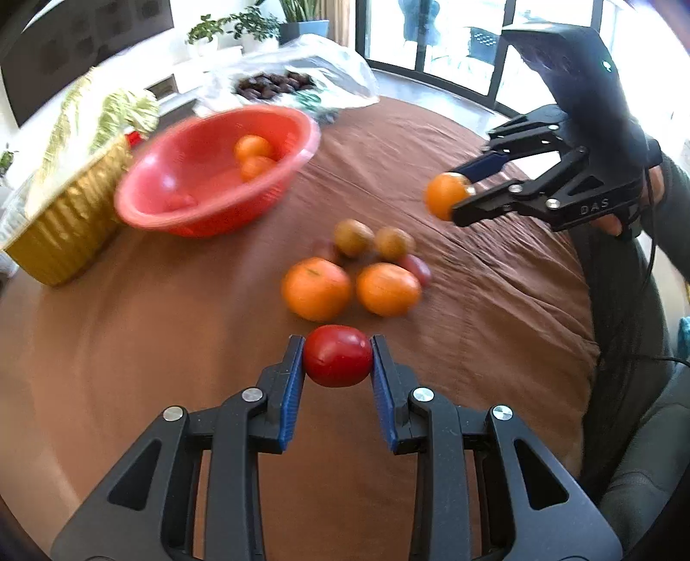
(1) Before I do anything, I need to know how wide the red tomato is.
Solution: 2.9 centimetres
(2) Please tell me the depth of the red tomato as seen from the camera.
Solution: 10.1 centimetres
